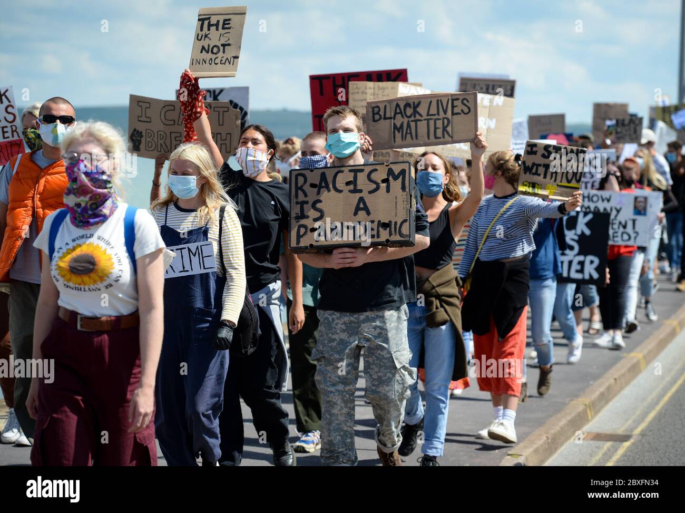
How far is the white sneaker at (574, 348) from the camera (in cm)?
1025.0
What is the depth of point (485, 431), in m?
6.965
